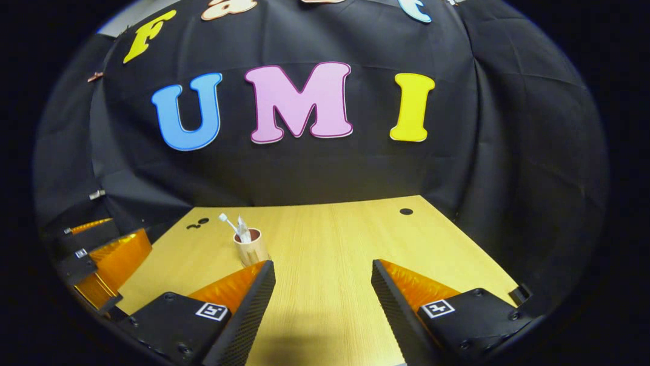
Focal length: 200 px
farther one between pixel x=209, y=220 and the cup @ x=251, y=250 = pixel x=209, y=220
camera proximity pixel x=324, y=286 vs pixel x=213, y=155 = pixel x=324, y=286
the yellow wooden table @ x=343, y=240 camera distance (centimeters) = 57.7
